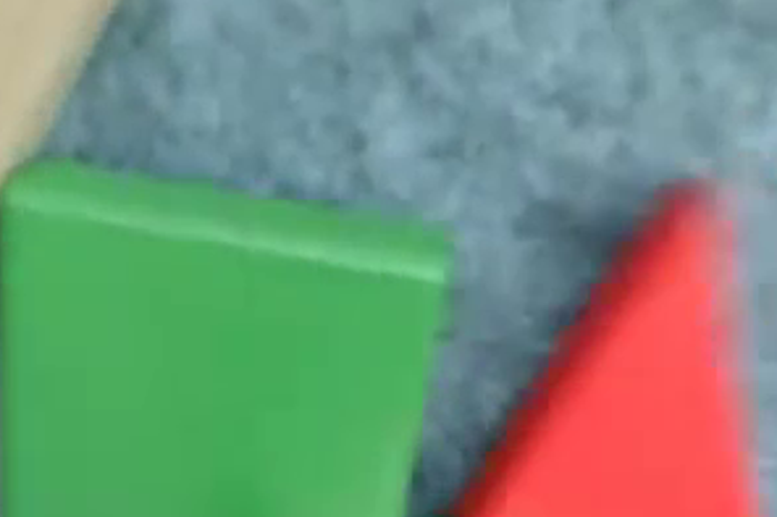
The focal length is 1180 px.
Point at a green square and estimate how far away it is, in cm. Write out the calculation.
Pixel: (216, 352)
Endpoints: (0, 352), (419, 425)
Size in the image = sqrt((419 - 0)**2 + (425 - 352)**2) = 425 px
Actual size ~ 3.2 cm
Distance from the camera = focal length * actual size / size in the image = 1180 * 3.2 / 425 = 8.9 cm
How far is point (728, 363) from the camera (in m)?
0.090
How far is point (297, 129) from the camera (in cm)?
9.0
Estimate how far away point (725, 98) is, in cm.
8.7
